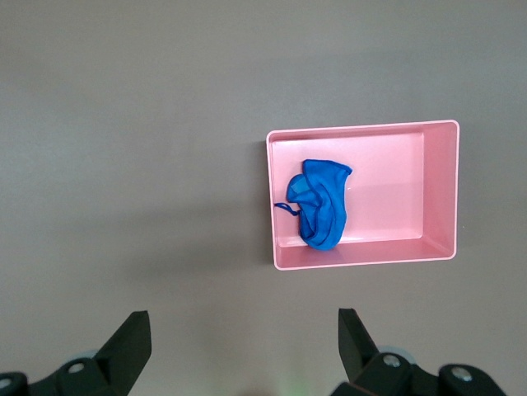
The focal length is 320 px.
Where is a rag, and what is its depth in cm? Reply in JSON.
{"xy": [319, 205], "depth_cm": 62.3}
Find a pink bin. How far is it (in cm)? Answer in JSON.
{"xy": [394, 181], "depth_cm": 64.1}
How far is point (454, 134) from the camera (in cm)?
53.6
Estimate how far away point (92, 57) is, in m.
0.607
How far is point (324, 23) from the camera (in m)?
0.597
